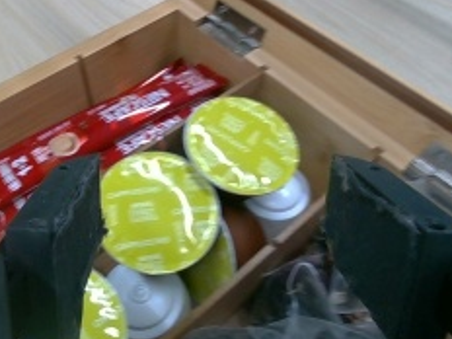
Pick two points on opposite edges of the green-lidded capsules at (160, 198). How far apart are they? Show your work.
Real span ~ 5.2 cm
Endpoints: (160, 152), (160, 273)
Apparent span = 273 - 152 = 121 px
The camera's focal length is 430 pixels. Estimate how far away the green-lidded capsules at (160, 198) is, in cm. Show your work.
Distance = focal length * real span / apparent span = 430 * 5.2 / 121 = 18.5 cm
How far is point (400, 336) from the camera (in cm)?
6.9
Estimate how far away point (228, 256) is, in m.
0.177
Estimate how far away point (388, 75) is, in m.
0.195
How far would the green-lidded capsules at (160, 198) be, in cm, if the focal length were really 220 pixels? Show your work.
Distance = focal length * real span / apparent span = 220 * 5.2 / 121 = 9.5 cm
